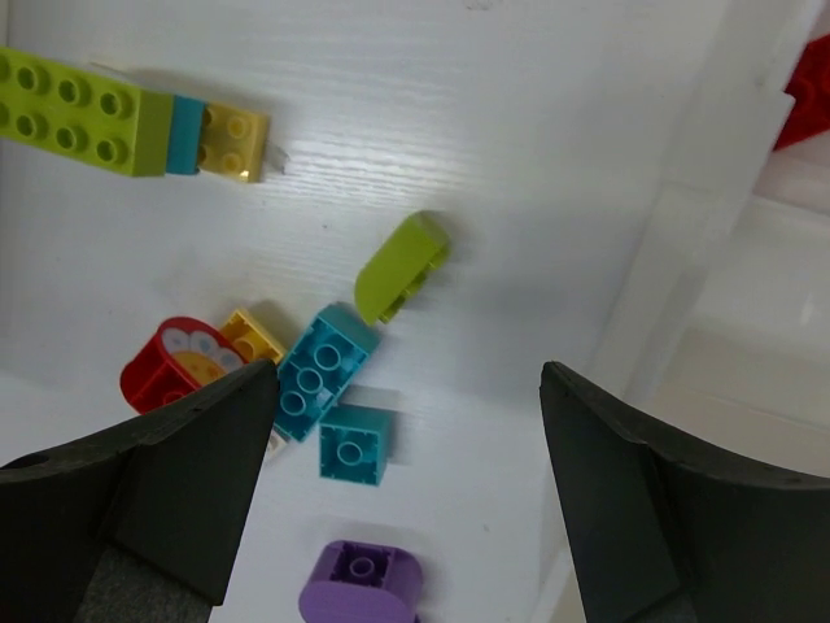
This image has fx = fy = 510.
From the jaws, the lime green lego brick seen at (68, 110) is off to the left as seen in the photo.
Since the lime green lego brick seen at (68, 110) won't move, the yellow brick seen at (231, 143) must go to the left in the image to meet it.
